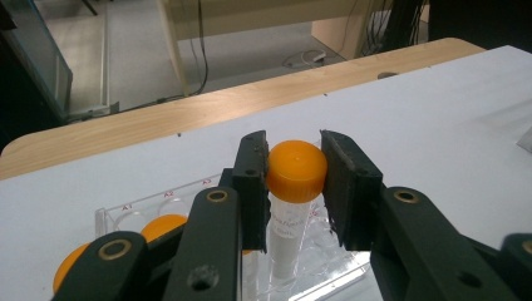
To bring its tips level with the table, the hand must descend 5.0 inches.
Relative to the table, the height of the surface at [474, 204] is 0.0 inches.
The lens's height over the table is 8.1 inches.
